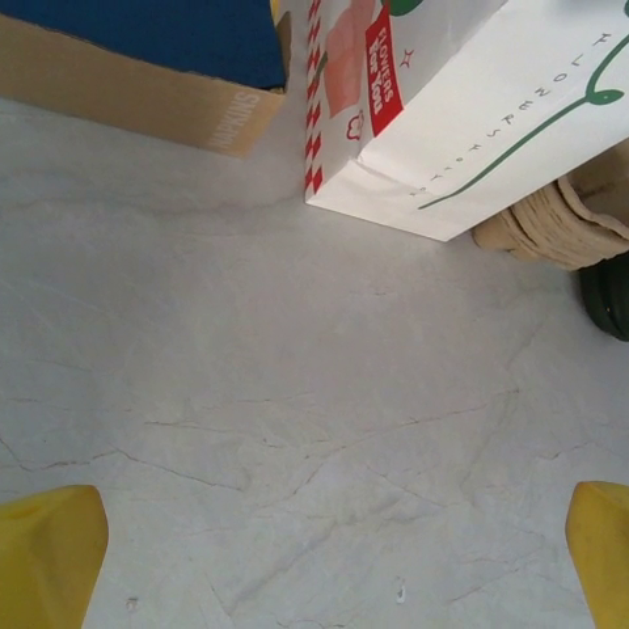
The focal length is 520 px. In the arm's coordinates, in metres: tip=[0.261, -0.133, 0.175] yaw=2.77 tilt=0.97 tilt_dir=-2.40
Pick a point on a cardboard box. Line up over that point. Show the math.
Cardboard box: pixel (450, 105)
Spot straight below the gripper: (134, 517)
Offset right in the picture ≈ 0.088 m
Offset up in the picture ≈ 0.170 m
Picture right, in the arm's axes = (cos(yaw), sin(yaw)) = (cos(2.77), sin(2.77)) = (-0.932, 0.363)
Picture up, in the arm's axes = (-sin(yaw), cos(yaw)) = (-0.363, -0.932)
Move = offset right * picture right + offset up * picture up = 0.088 * (-0.932, 0.363) + 0.170 * (-0.363, -0.932) = (-0.144, -0.126) m
Target = tip + move = (0.261, -0.133) + (-0.144, -0.126) = (0.117, -0.259) m
Length of the move = sqrt((-0.144)^2 + (-0.126)^2) = 0.191 m
Lined up before moving (within 0.02 m)? 0.191 >= 0.02, so no
